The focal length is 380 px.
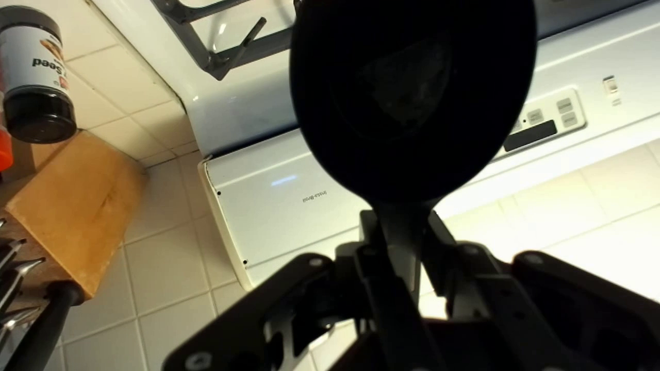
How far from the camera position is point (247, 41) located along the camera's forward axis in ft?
1.46

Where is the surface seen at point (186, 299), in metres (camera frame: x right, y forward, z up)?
(-0.207, 0.536, -0.157)

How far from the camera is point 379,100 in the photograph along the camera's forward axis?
0.17 meters

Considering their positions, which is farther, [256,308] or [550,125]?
[550,125]

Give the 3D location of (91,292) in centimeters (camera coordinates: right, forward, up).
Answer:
(-22.9, 35.9, -9.9)

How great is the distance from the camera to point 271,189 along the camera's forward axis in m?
0.45

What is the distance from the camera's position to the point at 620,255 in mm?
557

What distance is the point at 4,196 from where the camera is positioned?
31.9 centimetres

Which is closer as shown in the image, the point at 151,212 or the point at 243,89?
the point at 243,89

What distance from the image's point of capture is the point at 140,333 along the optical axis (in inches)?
20.69

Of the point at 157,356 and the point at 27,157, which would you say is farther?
the point at 157,356

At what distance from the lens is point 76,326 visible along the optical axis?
532mm

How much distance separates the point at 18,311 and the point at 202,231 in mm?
236

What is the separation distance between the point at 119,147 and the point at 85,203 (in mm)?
160

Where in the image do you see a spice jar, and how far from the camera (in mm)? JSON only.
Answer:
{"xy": [36, 67], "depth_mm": 300}

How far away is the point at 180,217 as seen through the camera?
56.2cm

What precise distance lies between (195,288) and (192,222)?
9.5cm

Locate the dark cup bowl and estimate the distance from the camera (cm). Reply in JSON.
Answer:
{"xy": [413, 149], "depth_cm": 16.7}

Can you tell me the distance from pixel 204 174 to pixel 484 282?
39.6cm

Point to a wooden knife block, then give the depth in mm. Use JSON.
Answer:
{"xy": [83, 205], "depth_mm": 394}
